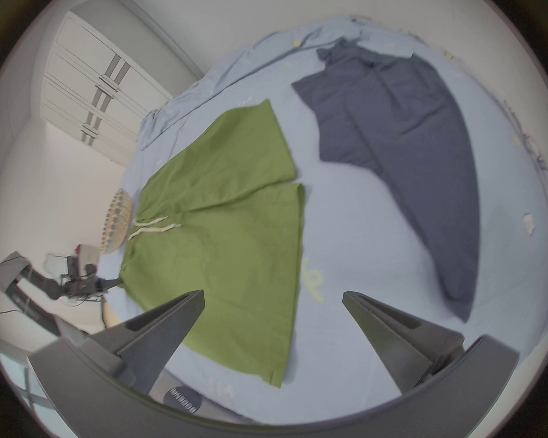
(1) How far does the camera sit from point <362, 210>?
A: 12.6 inches B: 6.4 inches
Solution: B
(2) Under 9 inches from the camera, point <268, 101>?
A: No B: Yes
Solution: A
(3) What's the range from the camera to point <304, 116>?
A: 4.8 inches B: 20.1 inches C: 41.1 inches D: 9.8 inches
Solution: D
(4) closest to cam between point <162, 241> and point <232, 339>?
A: point <162, 241> B: point <232, 339>
Solution: B
(5) how far point <260, 257> from point <268, 101>
A: 9.5 inches B: 20.2 inches C: 13.8 inches
Solution: C
